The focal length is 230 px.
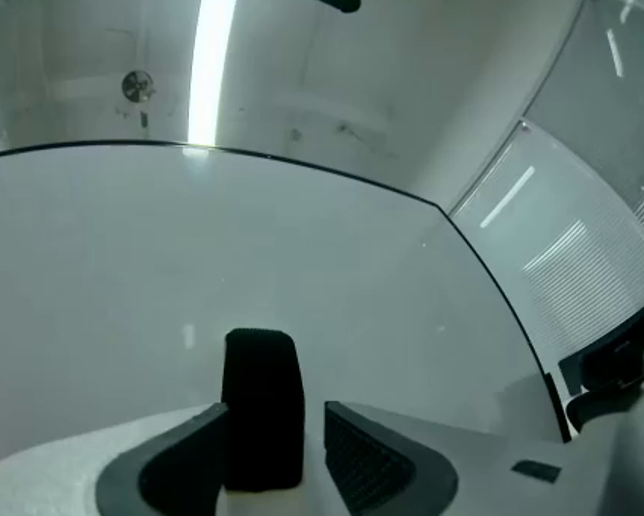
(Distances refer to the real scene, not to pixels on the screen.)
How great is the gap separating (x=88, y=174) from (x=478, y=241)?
7.106 ft

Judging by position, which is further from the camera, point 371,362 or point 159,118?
point 159,118

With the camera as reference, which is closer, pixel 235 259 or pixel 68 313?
pixel 68 313

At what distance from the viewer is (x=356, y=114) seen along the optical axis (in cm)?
220.2

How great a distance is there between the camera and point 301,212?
34.2cm

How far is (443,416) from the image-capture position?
208 mm

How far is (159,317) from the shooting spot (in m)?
0.150

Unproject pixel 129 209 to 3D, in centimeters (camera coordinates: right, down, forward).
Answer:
(-21.8, -6.5, 20.8)

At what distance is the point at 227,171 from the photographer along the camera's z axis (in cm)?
34.3

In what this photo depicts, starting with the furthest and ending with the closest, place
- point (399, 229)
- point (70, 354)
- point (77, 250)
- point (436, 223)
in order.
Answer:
point (436, 223)
point (399, 229)
point (77, 250)
point (70, 354)

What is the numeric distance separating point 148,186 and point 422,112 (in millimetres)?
2702

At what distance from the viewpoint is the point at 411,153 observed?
2.340 m

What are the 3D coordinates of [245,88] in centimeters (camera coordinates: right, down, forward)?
(-50.2, -128.1, 147.3)

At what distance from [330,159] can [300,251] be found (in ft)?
8.099

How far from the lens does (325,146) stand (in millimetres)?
2359

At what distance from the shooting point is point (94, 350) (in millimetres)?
107

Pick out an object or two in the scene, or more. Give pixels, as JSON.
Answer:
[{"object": "eraser", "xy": [262, 409]}]

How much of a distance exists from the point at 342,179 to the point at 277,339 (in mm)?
418
